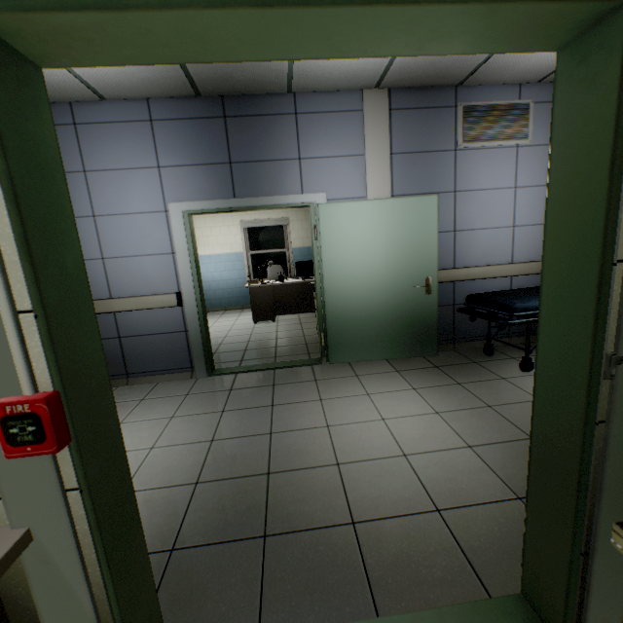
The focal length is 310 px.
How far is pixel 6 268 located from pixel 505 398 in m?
3.53

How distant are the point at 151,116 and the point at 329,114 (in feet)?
6.60

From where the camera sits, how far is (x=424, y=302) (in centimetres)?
397

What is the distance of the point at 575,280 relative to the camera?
948 millimetres

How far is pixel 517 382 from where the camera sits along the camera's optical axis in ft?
10.8

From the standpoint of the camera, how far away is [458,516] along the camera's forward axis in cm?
176

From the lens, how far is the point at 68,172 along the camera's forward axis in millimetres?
3514

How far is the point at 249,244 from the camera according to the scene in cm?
884

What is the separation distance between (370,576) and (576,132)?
1928 millimetres

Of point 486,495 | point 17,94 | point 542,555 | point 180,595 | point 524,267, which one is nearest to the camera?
point 17,94

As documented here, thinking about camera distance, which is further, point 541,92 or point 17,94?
point 541,92

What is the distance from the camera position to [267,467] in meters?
2.28

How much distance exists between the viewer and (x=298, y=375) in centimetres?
392

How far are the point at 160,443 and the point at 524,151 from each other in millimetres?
5251

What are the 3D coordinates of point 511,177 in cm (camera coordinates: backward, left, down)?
(-399, -256, -171)

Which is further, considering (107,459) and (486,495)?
(486,495)

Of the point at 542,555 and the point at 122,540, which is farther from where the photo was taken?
the point at 542,555

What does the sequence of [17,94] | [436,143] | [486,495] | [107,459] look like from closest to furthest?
[17,94]
[107,459]
[486,495]
[436,143]

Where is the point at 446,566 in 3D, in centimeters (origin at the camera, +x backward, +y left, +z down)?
(-150, -65, 122)

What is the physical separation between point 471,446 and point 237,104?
4.12 metres

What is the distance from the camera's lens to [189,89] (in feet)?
10.8

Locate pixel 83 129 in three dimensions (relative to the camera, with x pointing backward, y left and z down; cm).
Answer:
(-345, 253, -201)

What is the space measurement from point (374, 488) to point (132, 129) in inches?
167
